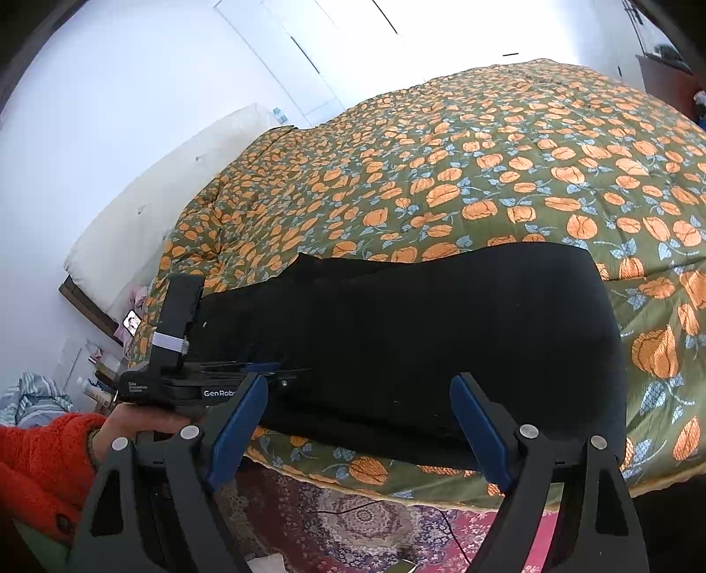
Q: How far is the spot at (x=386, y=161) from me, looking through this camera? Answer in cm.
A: 55.5cm.
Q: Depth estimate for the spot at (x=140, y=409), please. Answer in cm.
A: 13.9cm.
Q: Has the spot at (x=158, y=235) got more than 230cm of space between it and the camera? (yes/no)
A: No.
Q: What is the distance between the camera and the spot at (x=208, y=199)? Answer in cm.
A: 101.3cm.
